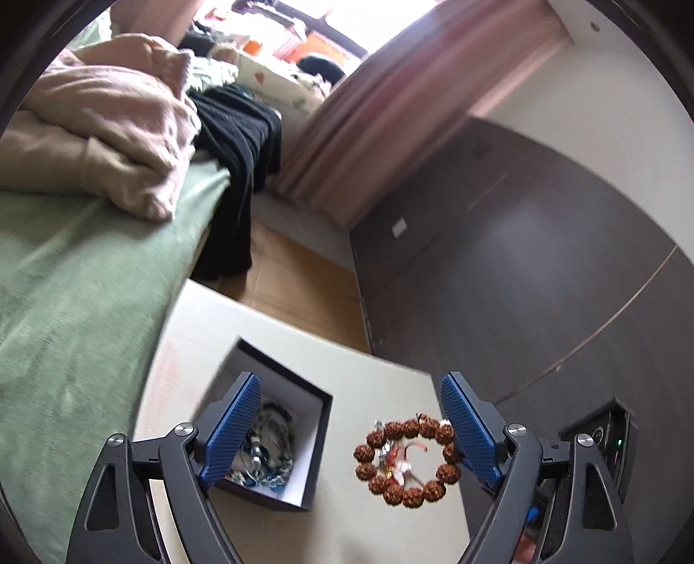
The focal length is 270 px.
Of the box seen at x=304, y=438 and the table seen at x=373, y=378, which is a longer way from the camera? table
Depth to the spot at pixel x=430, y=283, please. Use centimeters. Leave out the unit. 104.3
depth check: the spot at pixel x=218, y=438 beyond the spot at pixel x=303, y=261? No
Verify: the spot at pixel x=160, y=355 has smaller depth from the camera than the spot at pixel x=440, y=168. Yes
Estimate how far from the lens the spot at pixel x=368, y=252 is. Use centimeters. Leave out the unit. 151.1
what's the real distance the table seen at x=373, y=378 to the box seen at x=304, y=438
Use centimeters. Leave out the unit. 17.8
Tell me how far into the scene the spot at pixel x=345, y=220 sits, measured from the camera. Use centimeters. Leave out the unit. 166.6
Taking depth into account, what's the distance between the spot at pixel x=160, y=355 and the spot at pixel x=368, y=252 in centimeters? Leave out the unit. 138.4
